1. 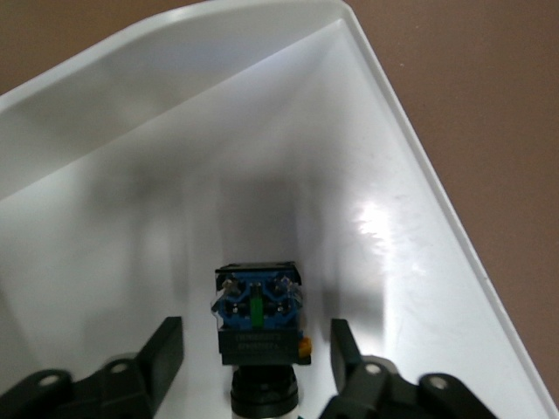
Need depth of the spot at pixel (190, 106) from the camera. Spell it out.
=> seventeen centimetres
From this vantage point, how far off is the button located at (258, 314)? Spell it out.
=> fourteen centimetres
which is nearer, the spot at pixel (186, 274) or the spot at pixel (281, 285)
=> the spot at pixel (281, 285)
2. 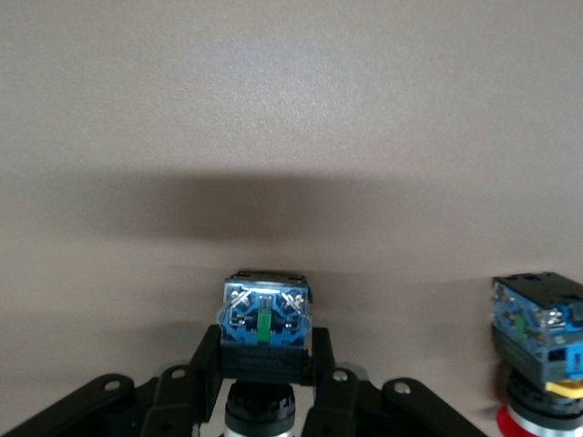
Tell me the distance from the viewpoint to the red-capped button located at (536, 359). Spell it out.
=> fifteen centimetres
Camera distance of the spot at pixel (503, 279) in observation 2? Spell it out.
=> seventeen centimetres
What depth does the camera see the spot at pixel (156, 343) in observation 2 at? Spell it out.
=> seventeen centimetres
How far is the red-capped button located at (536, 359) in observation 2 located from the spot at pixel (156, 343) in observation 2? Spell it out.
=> seventeen centimetres
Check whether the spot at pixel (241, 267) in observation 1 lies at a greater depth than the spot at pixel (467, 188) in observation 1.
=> no
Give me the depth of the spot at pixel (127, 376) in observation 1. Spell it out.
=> eleven centimetres
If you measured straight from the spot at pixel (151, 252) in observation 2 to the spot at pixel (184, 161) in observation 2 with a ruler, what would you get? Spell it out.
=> four centimetres
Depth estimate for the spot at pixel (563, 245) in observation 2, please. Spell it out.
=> seventeen centimetres
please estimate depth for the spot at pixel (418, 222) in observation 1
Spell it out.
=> sixteen centimetres
